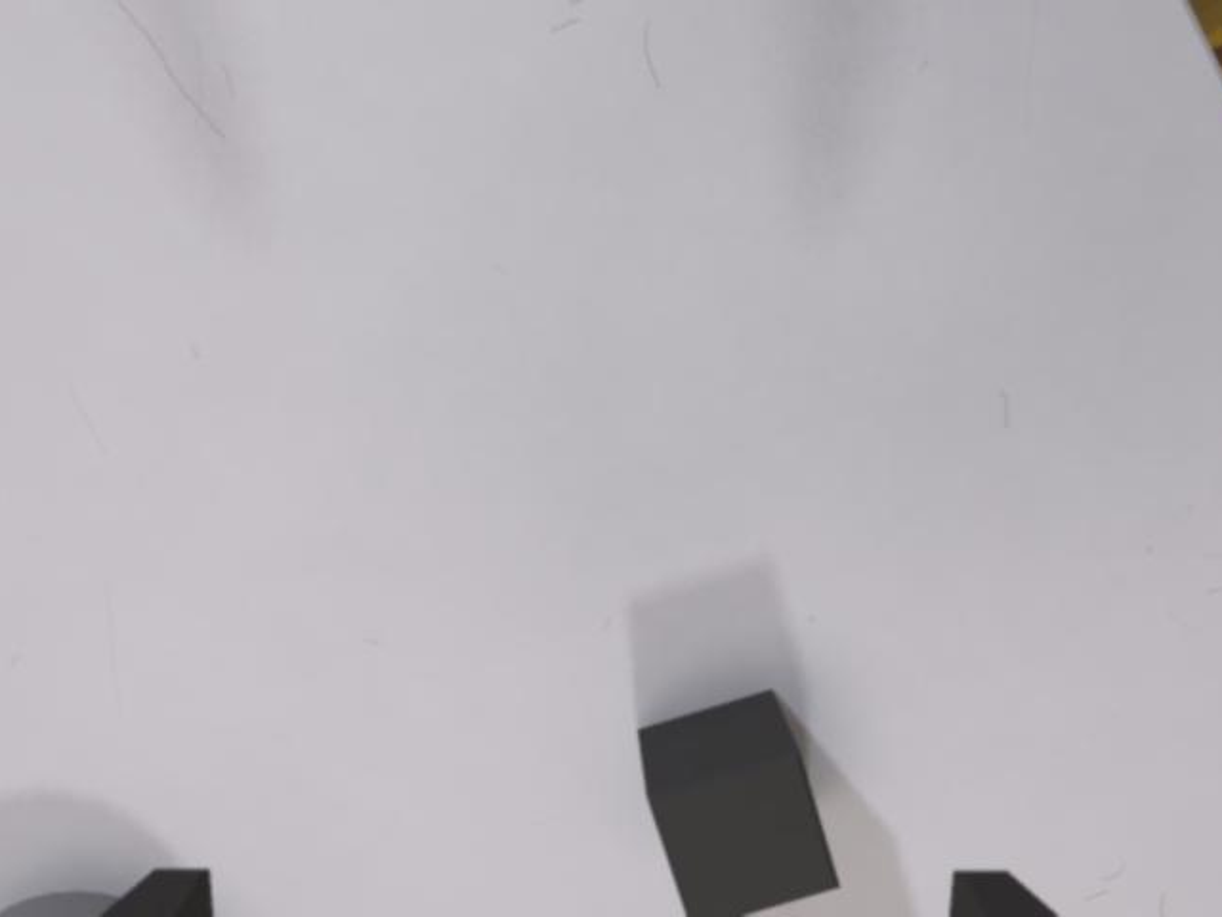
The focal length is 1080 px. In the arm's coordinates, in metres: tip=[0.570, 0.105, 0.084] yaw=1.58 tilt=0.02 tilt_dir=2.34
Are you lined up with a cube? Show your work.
Cube: pixel (736, 809)
Spot straight below the gripper: (576, 651)
Offset right in the image ~ 0.025 m
Offset up in the image ~ -0.015 m
Image right, in the arm's axes = (cos(yaw), sin(yaw)) = (cos(1.58), sin(1.58)) = (-0.009, 1.000)
Image up, in the arm's axes = (-sin(yaw), cos(yaw)) = (-1.000, -0.009)
Move = offset right * image right + offset up * image up = 0.025 * (-0.009, 1.000) + (-0.015) * (-1.000, -0.009) = (0.015, 0.025) m
New position = tip + move = (0.570, 0.105) + (0.015, 0.025) = (0.585, 0.130) m
Length of the move = sqrt(0.015**2 + 0.025**2) = 0.029 m
Lined up (within 0.02 m)? 0.029 >= 0.02, so no
